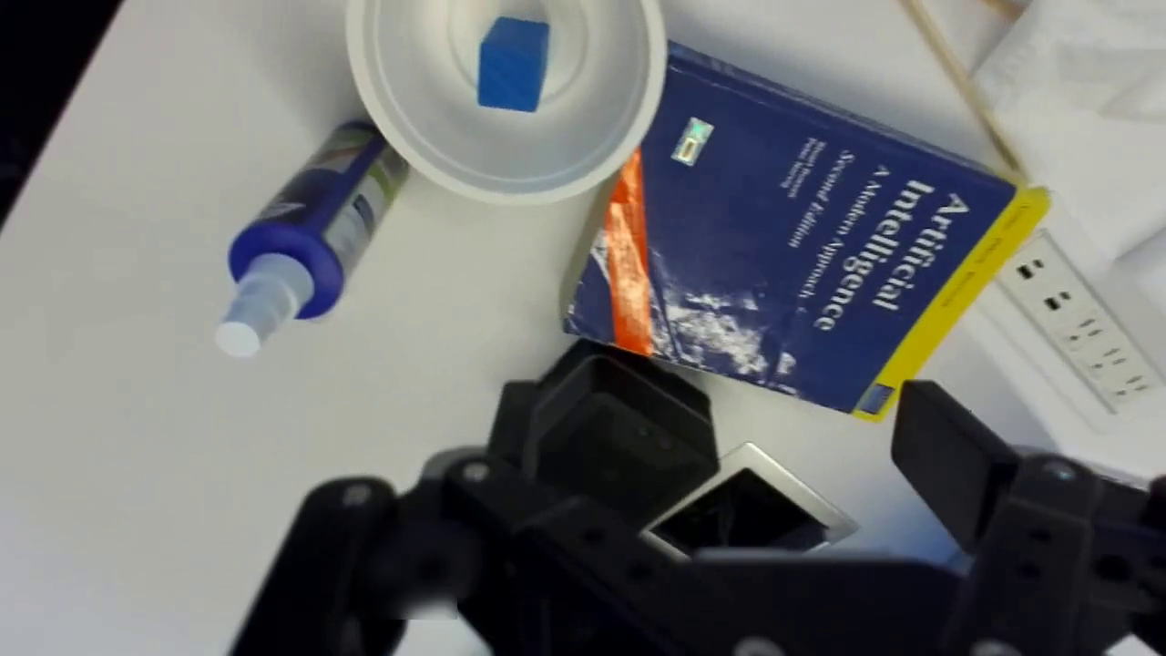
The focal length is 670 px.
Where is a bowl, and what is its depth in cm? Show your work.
Position in the image: (592, 100)
Endpoints: (363, 102), (658, 102)
Apparent span = 658 - 363 = 295 px
Physical span: about 15.4 cm
Depth = focal length * physical span / apparent span = 670 * 15.4 / 295 = 35.0 cm
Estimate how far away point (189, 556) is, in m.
0.673
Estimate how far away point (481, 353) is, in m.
0.516
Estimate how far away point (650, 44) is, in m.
0.333
